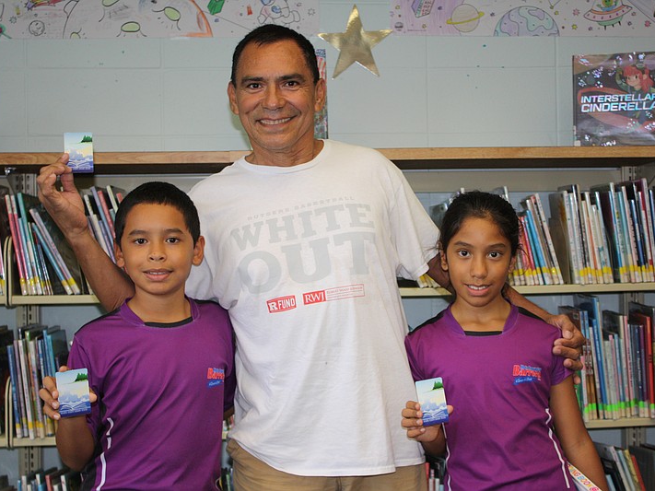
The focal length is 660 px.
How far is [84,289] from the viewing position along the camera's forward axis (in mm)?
2639

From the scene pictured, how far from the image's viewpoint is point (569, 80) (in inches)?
122

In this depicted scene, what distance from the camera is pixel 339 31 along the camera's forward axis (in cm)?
303

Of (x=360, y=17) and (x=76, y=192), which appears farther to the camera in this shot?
(x=360, y=17)

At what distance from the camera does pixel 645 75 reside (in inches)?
107

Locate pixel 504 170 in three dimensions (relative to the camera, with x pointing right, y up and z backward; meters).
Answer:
(0.81, 0.34, -3.03)

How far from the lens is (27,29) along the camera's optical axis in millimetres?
3022

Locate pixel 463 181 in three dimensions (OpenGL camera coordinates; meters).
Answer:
(0.62, 0.29, -2.99)

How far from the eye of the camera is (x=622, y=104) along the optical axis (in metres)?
2.73

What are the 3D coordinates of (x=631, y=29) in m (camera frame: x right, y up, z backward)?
(1.44, 1.02, -3.09)

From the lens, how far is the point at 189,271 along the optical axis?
5.97 feet

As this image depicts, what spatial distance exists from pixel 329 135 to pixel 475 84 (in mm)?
731

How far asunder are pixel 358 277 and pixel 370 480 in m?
0.52

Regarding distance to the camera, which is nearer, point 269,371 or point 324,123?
point 269,371

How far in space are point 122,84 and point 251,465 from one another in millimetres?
2007

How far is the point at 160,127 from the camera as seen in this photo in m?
3.05

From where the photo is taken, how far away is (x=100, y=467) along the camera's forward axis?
1.68 metres

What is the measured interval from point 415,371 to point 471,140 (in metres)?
1.57

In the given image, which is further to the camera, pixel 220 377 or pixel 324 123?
pixel 324 123

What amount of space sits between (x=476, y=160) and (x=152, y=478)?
1.79 meters

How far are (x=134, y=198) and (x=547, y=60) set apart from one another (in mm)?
2122
